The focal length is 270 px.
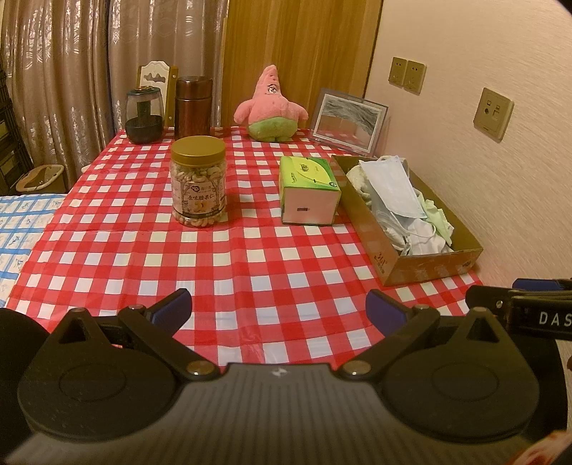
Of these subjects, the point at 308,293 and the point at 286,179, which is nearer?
the point at 308,293

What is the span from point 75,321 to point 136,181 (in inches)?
22.27

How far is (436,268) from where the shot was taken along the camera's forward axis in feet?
1.278

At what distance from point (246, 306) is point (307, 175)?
25.2 centimetres

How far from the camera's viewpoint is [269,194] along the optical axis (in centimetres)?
56.8

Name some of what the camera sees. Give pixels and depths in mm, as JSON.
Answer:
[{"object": "gold lid", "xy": [198, 150], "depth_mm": 405}]

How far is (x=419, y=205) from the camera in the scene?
17.69 inches

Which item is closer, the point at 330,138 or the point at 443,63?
the point at 443,63

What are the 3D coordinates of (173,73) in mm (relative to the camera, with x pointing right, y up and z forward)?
(-509, 733, 1053)

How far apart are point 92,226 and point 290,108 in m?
0.627

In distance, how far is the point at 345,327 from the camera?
33.2 cm

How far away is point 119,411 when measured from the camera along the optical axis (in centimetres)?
3.9

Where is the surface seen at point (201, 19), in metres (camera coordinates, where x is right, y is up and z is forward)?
(-0.474, 1.246, 1.201)

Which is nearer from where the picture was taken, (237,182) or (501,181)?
(501,181)

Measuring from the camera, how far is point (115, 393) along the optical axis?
1.70 inches

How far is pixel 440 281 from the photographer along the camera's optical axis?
0.410 meters

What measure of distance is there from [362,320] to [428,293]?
14.2cm

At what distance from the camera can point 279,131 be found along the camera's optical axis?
77.0 centimetres
